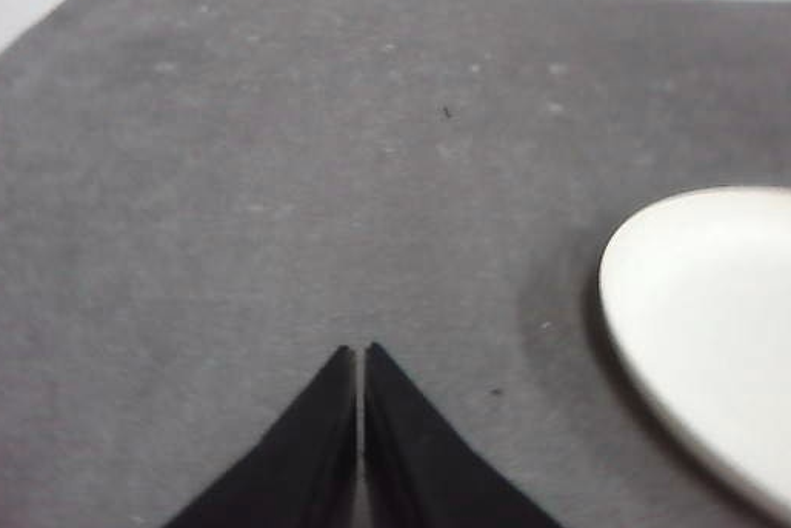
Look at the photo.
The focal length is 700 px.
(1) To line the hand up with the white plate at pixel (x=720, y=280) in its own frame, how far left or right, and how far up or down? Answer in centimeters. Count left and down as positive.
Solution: (-16.6, 8.0)
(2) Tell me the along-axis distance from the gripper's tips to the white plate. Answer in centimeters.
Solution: 18.8
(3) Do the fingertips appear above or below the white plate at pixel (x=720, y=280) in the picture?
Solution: below
